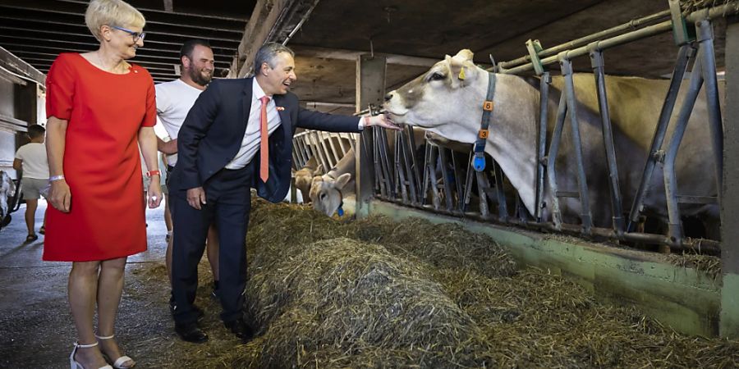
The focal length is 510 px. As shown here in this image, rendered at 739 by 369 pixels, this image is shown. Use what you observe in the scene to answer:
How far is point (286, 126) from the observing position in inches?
122

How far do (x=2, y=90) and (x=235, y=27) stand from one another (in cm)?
763

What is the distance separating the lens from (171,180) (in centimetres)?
317

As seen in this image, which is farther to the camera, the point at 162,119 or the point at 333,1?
the point at 333,1

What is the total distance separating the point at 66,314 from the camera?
3.55 m

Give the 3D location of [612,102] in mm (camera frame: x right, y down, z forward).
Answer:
(1747, -586, 3635)

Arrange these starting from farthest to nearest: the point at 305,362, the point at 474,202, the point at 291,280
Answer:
the point at 474,202 > the point at 291,280 > the point at 305,362

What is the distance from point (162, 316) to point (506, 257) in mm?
2435

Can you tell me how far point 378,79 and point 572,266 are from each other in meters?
5.55

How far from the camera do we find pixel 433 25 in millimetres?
6828

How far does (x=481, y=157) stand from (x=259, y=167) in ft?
5.61

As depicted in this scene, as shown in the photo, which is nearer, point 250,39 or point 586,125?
point 586,125

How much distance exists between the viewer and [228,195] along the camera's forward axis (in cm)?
311

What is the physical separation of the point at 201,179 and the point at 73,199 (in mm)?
746

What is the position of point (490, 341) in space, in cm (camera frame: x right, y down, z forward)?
(51, 66, 214)

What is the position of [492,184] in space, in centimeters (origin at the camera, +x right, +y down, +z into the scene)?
(131, 0, 542)

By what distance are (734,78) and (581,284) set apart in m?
1.46

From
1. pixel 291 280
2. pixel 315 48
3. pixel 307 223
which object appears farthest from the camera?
pixel 315 48

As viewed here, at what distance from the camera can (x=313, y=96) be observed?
47.6 ft

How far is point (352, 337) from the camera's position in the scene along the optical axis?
2.12m

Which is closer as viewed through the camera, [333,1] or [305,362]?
[305,362]

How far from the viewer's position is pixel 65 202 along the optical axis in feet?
7.40

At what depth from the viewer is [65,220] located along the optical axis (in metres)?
2.32
